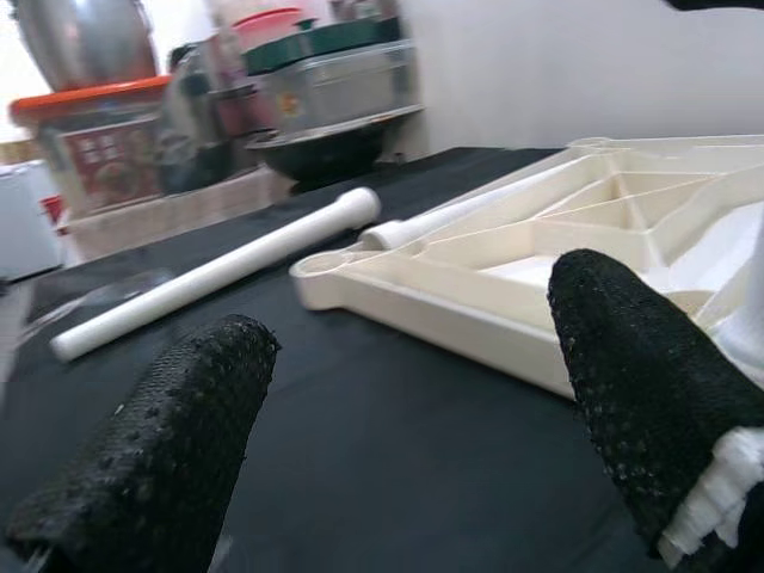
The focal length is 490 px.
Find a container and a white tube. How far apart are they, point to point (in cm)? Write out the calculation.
Container: at (93, 131), depth ≈ 112.1 cm
White tube: at (356, 208), depth ≈ 61.9 cm
Difference in the image plane ≈ 68.9 cm
Depth difference = 112.1 - 61.9 = 50.2 cm
Distance = sqrt(difference in the image plane^2 + depth difference^2) = sqrt(68.9^2 + 50.2^2) = 85.2 cm
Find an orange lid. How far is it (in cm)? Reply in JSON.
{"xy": [28, 110], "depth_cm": 106.5}
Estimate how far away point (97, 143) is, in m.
1.13
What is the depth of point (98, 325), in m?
0.46
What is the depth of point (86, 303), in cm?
56.4
